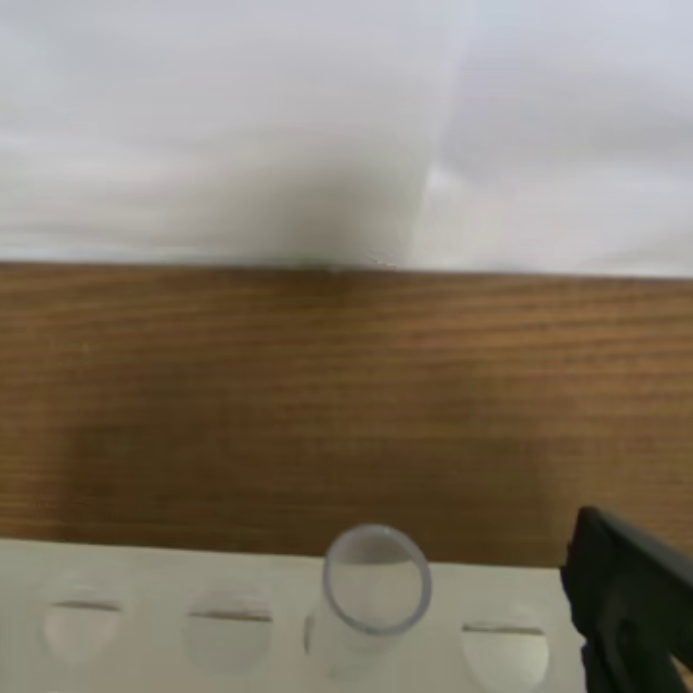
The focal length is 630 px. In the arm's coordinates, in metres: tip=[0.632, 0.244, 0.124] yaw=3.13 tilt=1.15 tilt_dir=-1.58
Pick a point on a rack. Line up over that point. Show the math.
Rack: pixel (160, 590)
Going straight down, the gripper lands at: (304, 642)
Gap right in the image ≈ -0.049 m
Gap up in the image ≈ 0.015 m
Image right, in the arm's axes = (cos(yaw), sin(yaw)) = (cos(3.13), sin(3.13)) = (-1.000, 0.012)
Image up, in the arm's axes = (-sin(yaw), cos(yaw)) = (-0.012, -1.000)
Move = gap right × image right + gap up × image up = -0.049 × (-1.000, 0.012) + 0.015 × (-0.012, -1.000) = (0.049, -0.016) m
Goal = tip + move = (0.632, 0.244) + (0.049, -0.016) = (0.681, 0.228) m
Length of the move = √(0.049² + (-0.016)²) = 0.052 m
Lined up to begin with (within 0.02 m)? 0.052 ≥ 0.02, so no
